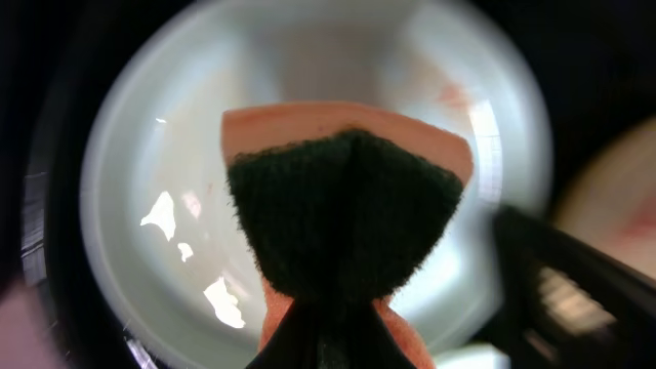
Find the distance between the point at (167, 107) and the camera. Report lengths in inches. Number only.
5.4
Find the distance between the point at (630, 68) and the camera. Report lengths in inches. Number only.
6.9
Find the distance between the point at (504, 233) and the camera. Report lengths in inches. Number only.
6.5
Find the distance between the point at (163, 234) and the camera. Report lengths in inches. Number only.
6.0
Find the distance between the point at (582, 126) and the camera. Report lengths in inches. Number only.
7.2
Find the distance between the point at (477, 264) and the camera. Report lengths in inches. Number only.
7.4
